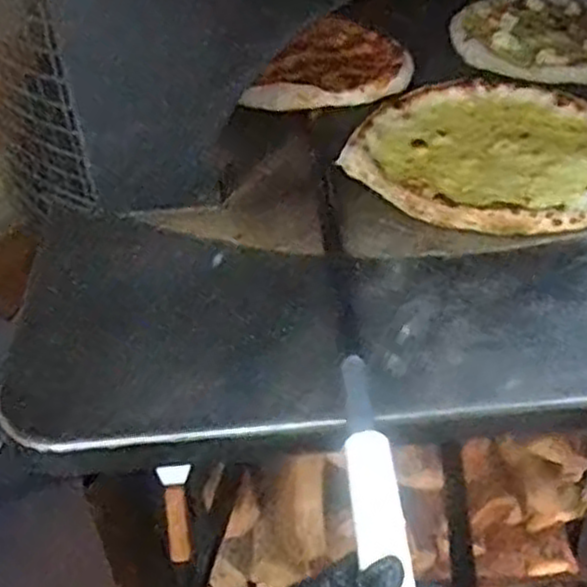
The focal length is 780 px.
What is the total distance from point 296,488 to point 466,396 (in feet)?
2.078

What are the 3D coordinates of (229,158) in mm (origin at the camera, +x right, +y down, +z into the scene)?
(-71, -151, 861)

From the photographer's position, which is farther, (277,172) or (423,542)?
(423,542)

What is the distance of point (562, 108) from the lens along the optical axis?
2.942 ft

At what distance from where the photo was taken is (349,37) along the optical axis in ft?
3.527

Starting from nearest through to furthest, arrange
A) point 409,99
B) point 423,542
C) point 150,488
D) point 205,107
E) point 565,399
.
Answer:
point 565,399
point 205,107
point 409,99
point 150,488
point 423,542

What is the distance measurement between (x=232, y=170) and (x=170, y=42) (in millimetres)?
216

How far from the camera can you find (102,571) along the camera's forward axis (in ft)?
3.712

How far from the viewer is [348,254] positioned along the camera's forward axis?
28.96 inches

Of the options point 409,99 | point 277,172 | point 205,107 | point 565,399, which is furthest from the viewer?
point 409,99

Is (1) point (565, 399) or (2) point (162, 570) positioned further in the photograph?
(2) point (162, 570)

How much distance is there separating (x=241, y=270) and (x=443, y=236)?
7.78 inches

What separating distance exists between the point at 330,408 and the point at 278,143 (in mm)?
401

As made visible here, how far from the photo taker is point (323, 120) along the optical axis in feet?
3.019

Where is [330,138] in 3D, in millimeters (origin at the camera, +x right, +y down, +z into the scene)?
(43, -179, 893)

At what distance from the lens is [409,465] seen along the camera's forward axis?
108.8cm

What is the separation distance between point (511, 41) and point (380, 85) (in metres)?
0.244

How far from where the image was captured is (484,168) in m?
0.833

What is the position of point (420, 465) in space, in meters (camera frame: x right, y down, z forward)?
(0.176, 0.239, 1.087)

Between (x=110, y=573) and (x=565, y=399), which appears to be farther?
(x=110, y=573)

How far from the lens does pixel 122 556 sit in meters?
1.125

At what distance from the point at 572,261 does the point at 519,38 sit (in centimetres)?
50.9

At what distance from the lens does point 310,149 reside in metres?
0.880
